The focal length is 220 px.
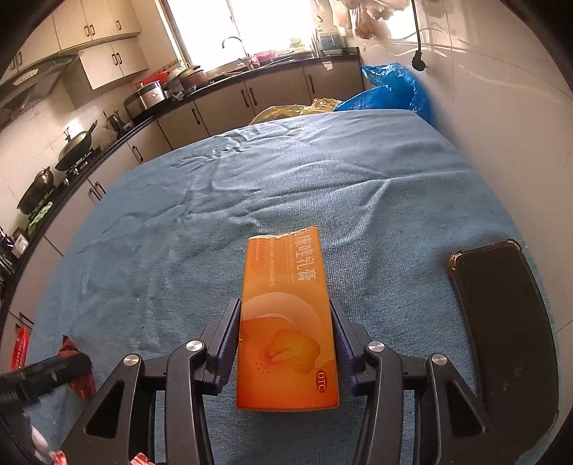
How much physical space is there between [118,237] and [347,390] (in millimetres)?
328

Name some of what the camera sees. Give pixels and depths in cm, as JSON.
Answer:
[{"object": "table", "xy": [322, 179], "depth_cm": 21.1}, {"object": "orange box", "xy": [287, 322], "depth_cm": 9.6}]

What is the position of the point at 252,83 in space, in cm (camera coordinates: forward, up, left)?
(106.4, 100.4, 18.3)

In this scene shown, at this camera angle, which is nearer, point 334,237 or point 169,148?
point 334,237

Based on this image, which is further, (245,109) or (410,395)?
(245,109)

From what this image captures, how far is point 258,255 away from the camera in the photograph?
0.125 metres

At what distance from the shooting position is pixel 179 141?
139.0cm

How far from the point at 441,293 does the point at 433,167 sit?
15.3 centimetres

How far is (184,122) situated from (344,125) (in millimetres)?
1439

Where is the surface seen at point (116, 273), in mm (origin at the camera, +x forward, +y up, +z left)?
(203, -31, 195)

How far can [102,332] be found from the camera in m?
0.152

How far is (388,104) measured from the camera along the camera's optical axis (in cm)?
43.9

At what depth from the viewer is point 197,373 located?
0.207 feet

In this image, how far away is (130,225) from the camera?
26.2 cm

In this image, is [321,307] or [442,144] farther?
[442,144]

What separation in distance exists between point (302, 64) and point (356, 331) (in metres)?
1.406

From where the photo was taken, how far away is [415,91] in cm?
38.4

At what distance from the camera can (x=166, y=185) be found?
1.015ft
